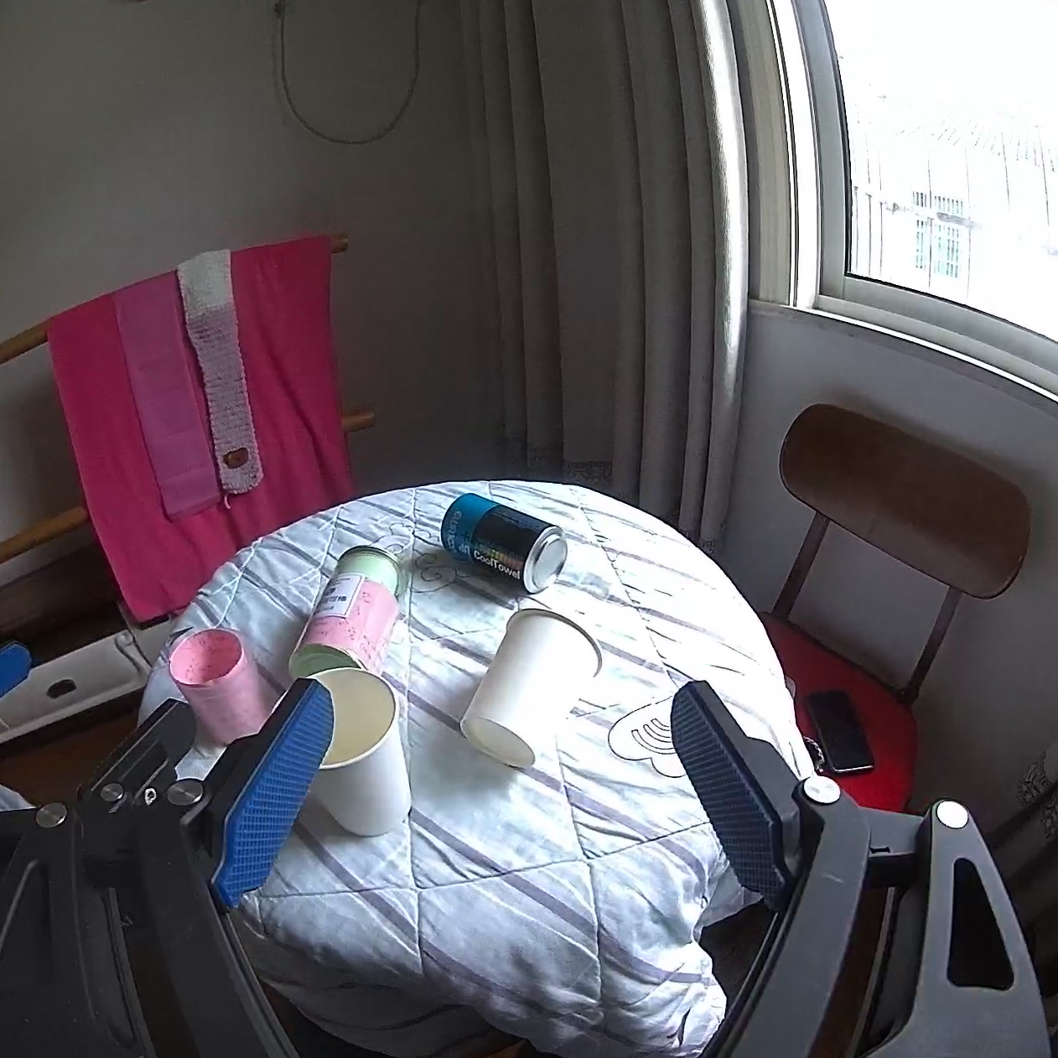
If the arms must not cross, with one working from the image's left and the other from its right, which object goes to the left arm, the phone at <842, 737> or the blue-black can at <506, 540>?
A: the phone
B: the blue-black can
B

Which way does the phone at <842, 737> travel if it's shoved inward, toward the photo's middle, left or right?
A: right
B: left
B

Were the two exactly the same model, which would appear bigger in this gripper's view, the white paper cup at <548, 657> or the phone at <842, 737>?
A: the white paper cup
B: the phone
A

